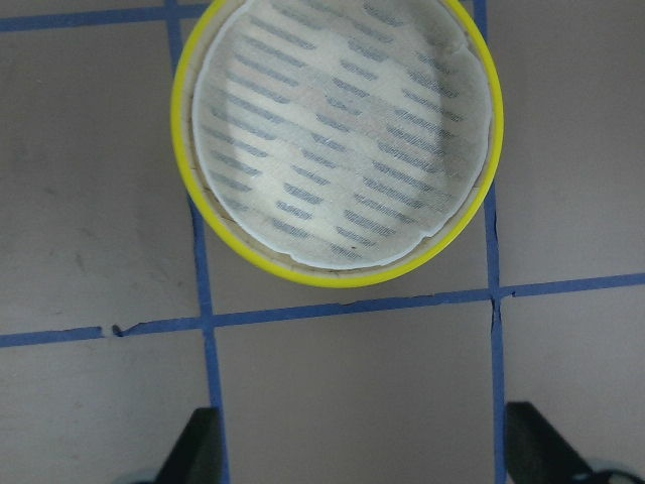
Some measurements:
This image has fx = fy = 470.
Can you tell how far the surface at (366,357) is from the camera?
=> The z-distance from the camera to the surface at (366,357) is 39.1 centimeters.
distance from camera to the surface at (225,90)?
=> From the lens, the surface at (225,90) is about 33.7 centimeters away.
The surface at (424,380): more than 18 centimeters from the lens or not? Return a boolean.
=> True
Tell me the distance from the viewpoint to the surface at (531,230).
=> The surface at (531,230) lies at roughly 38.8 centimeters from the camera.
Estimate the camera's range to the surface at (254,311).
=> Along the camera's viewing axis, the surface at (254,311) is 38.1 centimeters out.
Measure the straight-line distance from the surface at (225,90) to the surface at (54,77).
=> Measured point to point, the surface at (225,90) and the surface at (54,77) are 13.3 centimeters apart.
So how far away from us is the surface at (303,102) in this picture?
=> The camera sees the surface at (303,102) at a depth of 34.4 centimeters.
If I'm looking through this camera, how far away is the surface at (54,77)?
=> The depth of the surface at (54,77) is 35.0 centimeters.
